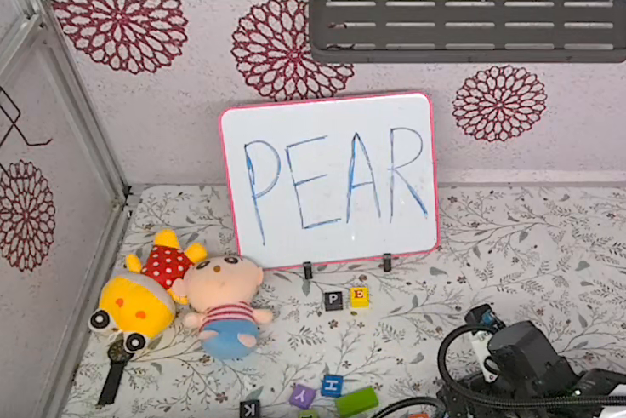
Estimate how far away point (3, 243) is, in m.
0.925
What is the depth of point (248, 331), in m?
0.967
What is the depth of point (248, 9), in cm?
100.0
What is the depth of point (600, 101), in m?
1.147
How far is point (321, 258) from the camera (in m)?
1.095
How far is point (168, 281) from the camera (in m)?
1.022
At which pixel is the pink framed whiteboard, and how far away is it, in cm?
(333, 179), 106.2 cm
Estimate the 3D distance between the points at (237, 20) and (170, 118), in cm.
25.1
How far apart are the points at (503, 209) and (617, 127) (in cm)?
25.9
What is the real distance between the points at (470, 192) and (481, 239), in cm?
11.9
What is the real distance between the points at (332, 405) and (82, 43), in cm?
71.5
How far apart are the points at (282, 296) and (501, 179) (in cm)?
50.4
